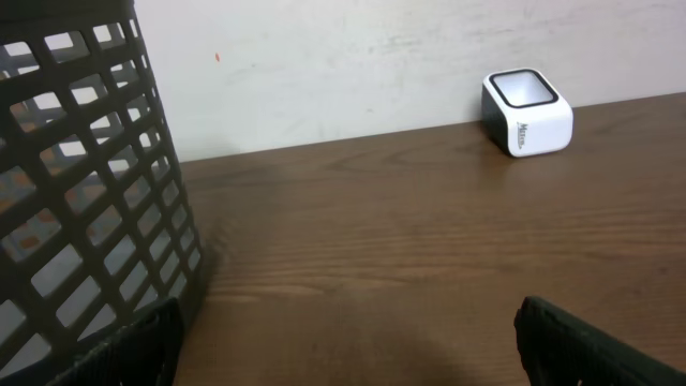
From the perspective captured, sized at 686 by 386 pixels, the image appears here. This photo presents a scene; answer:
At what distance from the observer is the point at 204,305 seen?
332 millimetres

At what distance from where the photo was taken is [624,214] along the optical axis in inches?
13.88

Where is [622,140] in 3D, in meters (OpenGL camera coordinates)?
(0.382, 0.073, -0.477)

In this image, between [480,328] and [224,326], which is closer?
[480,328]

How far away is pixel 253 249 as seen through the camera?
393mm

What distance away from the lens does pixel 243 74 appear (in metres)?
0.562

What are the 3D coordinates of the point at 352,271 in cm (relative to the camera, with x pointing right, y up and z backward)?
(0.5, -7.6, -34.1)

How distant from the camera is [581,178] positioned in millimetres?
418

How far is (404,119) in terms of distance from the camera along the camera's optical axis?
0.606 m

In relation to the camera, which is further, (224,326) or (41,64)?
(224,326)

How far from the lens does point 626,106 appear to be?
571 mm

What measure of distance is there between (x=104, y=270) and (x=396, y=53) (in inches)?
19.31

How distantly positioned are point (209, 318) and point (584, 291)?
324 mm

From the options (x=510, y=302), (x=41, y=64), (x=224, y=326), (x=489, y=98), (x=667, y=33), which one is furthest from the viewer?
(x=667, y=33)

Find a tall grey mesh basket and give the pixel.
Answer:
(87, 183)

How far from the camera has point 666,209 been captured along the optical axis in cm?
35.1

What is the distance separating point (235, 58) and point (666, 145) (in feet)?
2.045

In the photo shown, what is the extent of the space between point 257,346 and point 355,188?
0.247m
